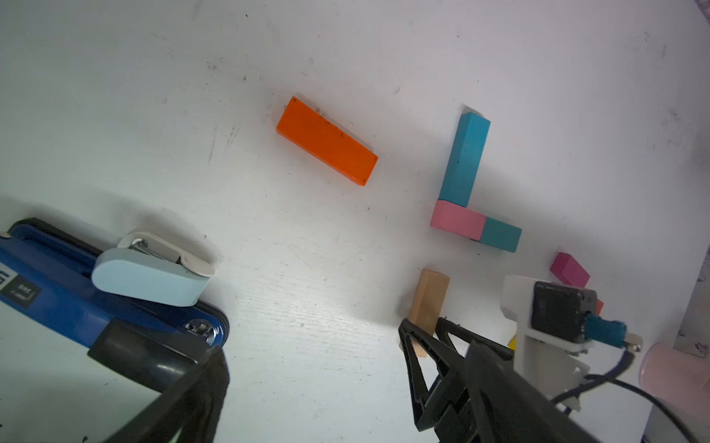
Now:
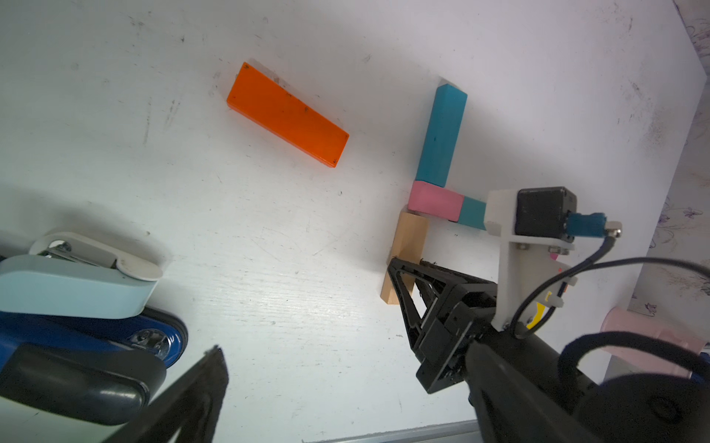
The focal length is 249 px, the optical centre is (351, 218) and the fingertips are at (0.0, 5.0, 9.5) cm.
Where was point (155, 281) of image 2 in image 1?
[209, 277]
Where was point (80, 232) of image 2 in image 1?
[154, 232]
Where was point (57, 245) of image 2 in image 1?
[137, 242]
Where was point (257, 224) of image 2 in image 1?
[293, 233]
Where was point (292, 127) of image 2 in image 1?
[328, 150]
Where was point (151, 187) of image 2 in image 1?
[210, 198]
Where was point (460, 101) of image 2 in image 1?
[483, 128]
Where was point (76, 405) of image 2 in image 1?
[147, 374]
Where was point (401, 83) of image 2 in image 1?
[427, 111]
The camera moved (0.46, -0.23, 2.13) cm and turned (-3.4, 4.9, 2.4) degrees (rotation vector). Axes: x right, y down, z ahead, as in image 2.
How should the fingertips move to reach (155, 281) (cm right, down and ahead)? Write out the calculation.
Same point in image 1: (209, 277)
Lens distortion: small
Without the rotation = (209, 277) rotated by (3.4, -4.9, -2.4) degrees = (184, 271)
Disparity in x = 184 - 155 = 29 px
Pixels from centre = 184 - 351 = -167 px
Depth = (focal length × move right - pixels from centre × move ahead) / disparity = (249 × 0.46 - (-167) × 2.13) / 29 = (114.54 - (-355.71)) / 29 = 470.25 / 29 = 16.2 cm
Right of the camera ≈ -12.8 cm
Down from the camera ≈ 3.8 cm
Offset = (right, down, depth) - fingertips = (-12.8, 3.8, 16.2) - (0.0, 5.0, 9.5) = (-12.8, -1.2, 6.7) cm
Is that point where the fingertips would close? no
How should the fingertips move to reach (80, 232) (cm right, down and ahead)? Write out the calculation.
Same point in image 1: (154, 232)
Lens distortion: small
Without the rotation = (154, 232) rotated by (3.4, -4.9, -2.4) degrees = (118, 227)
Disparity in x = 118 - 80 = 38 px
Pixels from centre = 118 - 351 = -233 px
Depth = (focal length × move right - pixels from centre × move ahead) / disparity = (249 × 0.46 - (-233) × 2.13) / 38 = (114.54 - (-496.29)) / 38 = 610.83 / 38 = 16.1 cm
Right of the camera = (x - centre x) × depth / focal length = (80 - 351) × 16.1 / 249 = -17.5 cm
Down from the camera = (y - centre y) × depth / focal length = (232 - 218) × 16.1 / 249 = 0.9 cm
Offset = (right, down, depth) - fingertips = (-17.5, 0.9, 16.1) - (0.0, 5.0, 9.5) = (-17.5, -4.1, 6.6) cm
Is that point where the fingertips would close? no
